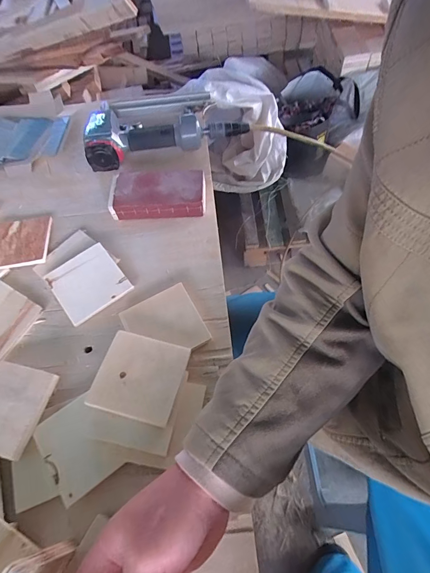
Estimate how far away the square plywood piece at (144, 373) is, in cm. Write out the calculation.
Edges: (100, 365), (178, 391)
Real size across the line of sight ≈ 9.4 cm
Size in pixels = √((178 − 100)² + (391 − 365)²) = 82 px
Focal length ≈ 330 px
Distance from the camera = focal length × real size ÷ size in pixels = 330 × 9.4 ÷ 82 = 37.8 cm
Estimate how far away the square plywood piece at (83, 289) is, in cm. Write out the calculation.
Edges: (58, 303), (117, 264)
Real size across the line of sight ≈ 10.0 cm
Size in pixels = √((117 − 58)² + (303 − 264)²) = 71 px
Distance from the camera = focal length × real size ÷ size in pixels = 330 × 10.0 ÷ 71 = 46.5 cm
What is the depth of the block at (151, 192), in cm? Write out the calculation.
Edges: (111, 196), (205, 192)
Real size across the line of sight ≈ 15.0 cm
Size in pixels = √((205 − 111)² + (196 − 192)²) = 94 px
Distance from the camera = focal length × real size ÷ size in pixels = 330 × 15.0 ÷ 94 = 52.7 cm
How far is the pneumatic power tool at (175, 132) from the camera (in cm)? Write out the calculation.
Edges: (85, 157), (240, 117)
Real size across the line of sight ≈ 29.2 cm
Size in pixels = √((240 − 85)² + (157 − 117)²) = 160 px
Distance from the camera = focal length × real size ÷ size in pixels = 330 × 29.2 ÷ 160 = 60.2 cm
